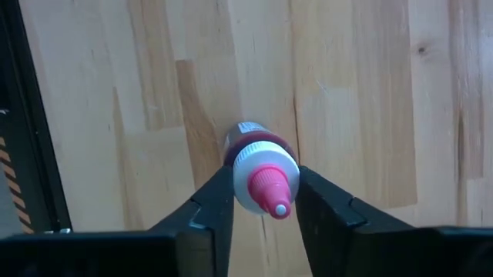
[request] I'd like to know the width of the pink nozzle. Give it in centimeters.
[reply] 1.5 cm
